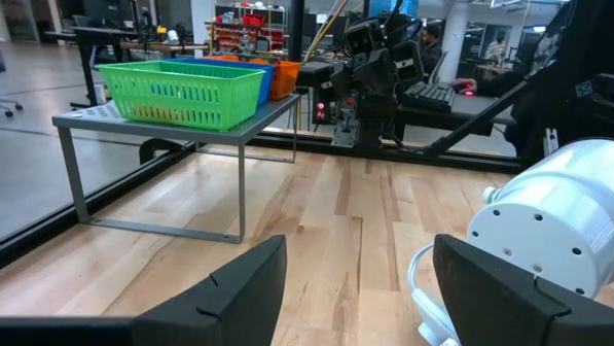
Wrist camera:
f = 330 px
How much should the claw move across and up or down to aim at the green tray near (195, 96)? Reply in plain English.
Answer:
To aim the arm at the green tray, jog it 150 millimetres to the left and 28 millimetres up.
